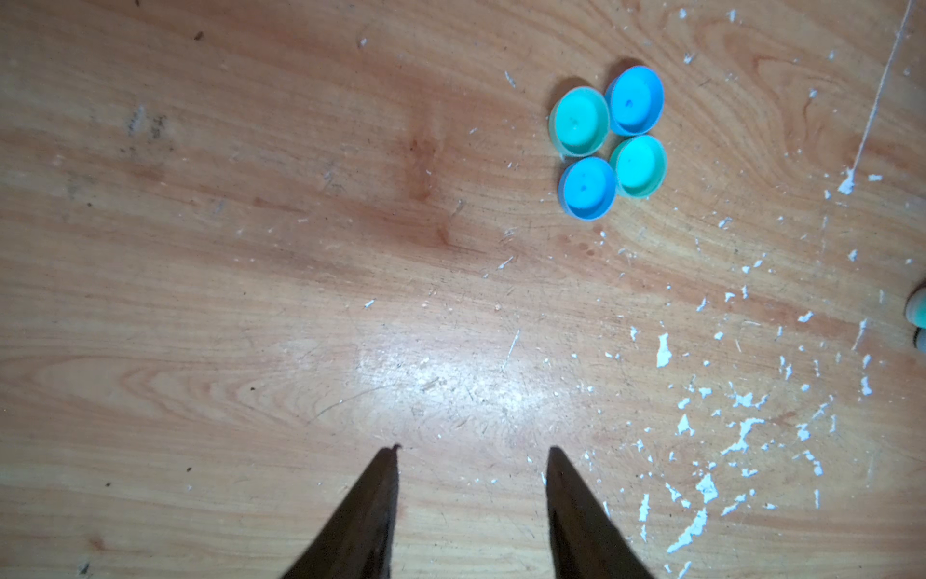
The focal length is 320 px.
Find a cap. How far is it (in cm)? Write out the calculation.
Pixel: (634, 95)
Opposite edges: (608, 105), (664, 96)
Apparent size = sqrt((664 - 608)**2 + (105 - 96)**2) = 57 px
Actual size ~ 2.6 cm
Depth = focal length * actual size / apparent size = 320 * 2.6 / 57 = 14.6 cm
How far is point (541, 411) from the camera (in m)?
0.181
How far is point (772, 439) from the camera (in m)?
0.223
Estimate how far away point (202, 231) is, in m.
0.131
